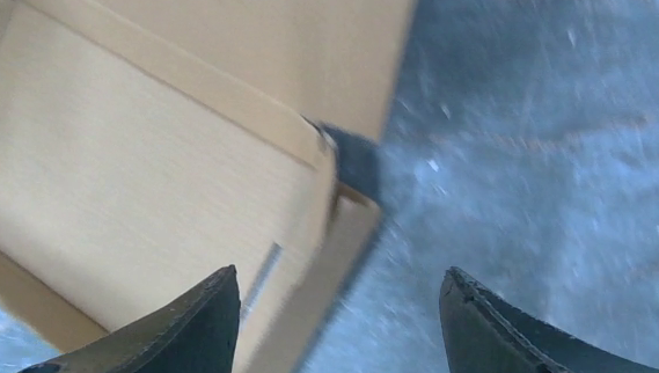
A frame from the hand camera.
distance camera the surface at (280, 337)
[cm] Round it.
22 centimeters
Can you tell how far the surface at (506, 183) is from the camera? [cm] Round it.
21 centimeters
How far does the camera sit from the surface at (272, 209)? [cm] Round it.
24 centimeters
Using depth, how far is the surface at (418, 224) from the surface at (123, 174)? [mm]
153 millimeters
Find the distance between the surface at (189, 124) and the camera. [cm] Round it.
25 centimeters
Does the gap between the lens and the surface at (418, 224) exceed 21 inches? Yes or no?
no
